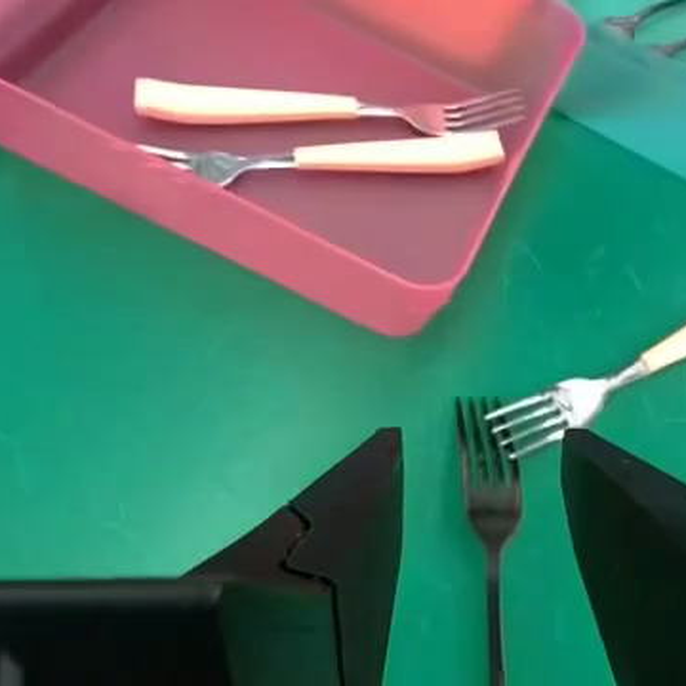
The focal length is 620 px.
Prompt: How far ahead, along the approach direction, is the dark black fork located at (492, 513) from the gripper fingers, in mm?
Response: approx. 124 mm

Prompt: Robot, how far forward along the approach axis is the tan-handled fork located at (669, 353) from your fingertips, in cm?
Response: approx. 19.8 cm

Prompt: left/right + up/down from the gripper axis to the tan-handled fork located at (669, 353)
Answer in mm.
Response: 112 mm to the right, 54 mm down

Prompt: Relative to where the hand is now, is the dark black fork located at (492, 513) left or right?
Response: right

